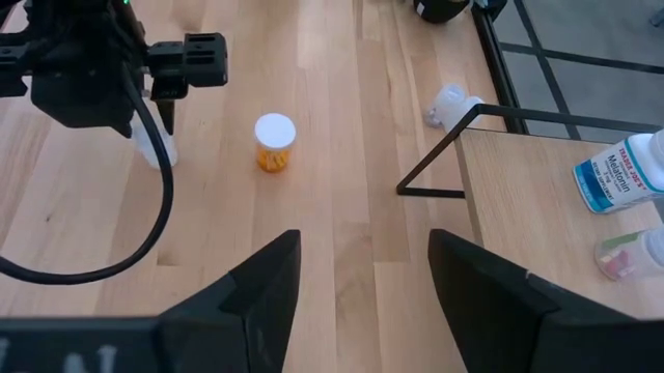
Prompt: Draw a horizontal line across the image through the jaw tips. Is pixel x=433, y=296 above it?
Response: No.

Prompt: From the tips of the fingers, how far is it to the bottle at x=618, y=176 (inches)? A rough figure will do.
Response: 11 inches.

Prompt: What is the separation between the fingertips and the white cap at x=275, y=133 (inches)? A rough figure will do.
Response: 11 inches.

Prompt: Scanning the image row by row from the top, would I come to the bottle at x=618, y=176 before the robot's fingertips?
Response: Yes.

